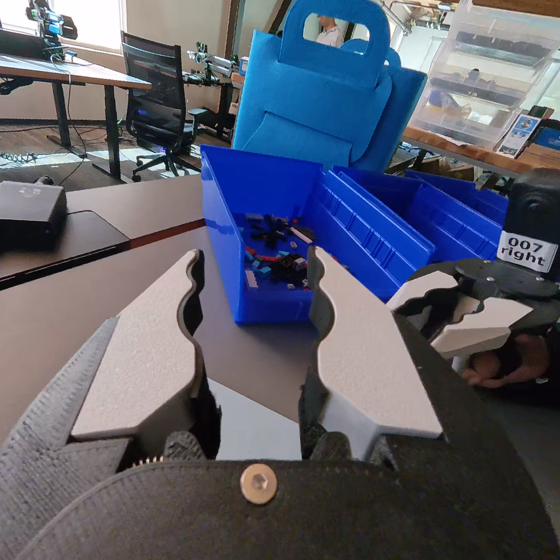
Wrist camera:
1. Depth reading at the dark matte table at 19,343 (centimeters)?
The camera is 22.4 cm from the dark matte table at 19,343.
2. Depth reading at the surface at 340,316 (centimeters)?
The camera is 9.4 cm from the surface at 340,316.
3. Depth reading at the surface at 402,271 (centimeters)?
The camera is 35.6 cm from the surface at 402,271.
4. Depth reading at the surface at 467,77 (centimeters)?
The camera is 139.9 cm from the surface at 467,77.
